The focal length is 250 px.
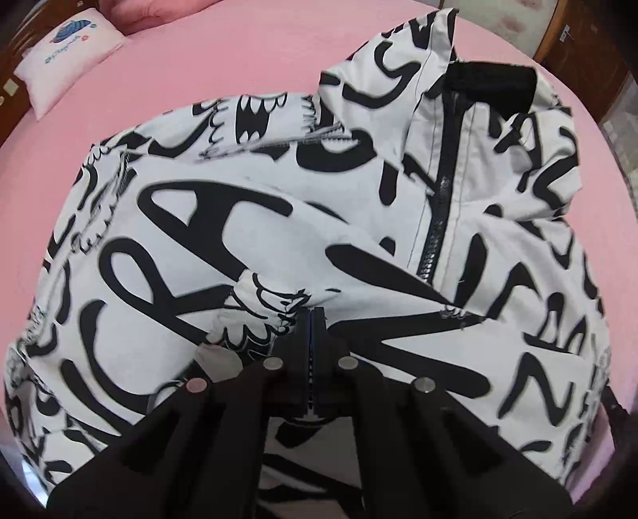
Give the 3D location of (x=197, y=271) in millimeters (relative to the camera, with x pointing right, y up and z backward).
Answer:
(-72, -10, -141)

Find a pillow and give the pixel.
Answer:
(67, 52)

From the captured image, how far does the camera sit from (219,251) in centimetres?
14.4

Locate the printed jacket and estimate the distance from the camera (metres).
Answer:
(239, 223), 0.150 metres

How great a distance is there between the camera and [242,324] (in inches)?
5.23

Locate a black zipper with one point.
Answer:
[439,206]

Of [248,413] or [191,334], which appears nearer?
[248,413]

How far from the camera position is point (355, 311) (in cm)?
13.5

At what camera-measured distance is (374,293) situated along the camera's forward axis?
13.7 cm

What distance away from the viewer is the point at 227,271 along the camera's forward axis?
0.142 meters

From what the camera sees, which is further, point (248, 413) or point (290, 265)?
point (290, 265)

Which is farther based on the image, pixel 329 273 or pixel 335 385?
pixel 329 273

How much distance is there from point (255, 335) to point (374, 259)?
8.3 centimetres

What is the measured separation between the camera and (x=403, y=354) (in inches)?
4.92

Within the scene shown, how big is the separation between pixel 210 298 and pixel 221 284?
0.036 ft

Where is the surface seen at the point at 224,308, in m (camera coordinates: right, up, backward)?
(-0.052, -0.031, -0.135)

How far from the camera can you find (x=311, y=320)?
115 mm

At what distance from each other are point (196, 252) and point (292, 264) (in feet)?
0.203

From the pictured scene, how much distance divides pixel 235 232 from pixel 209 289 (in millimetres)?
39

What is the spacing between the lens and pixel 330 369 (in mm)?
87
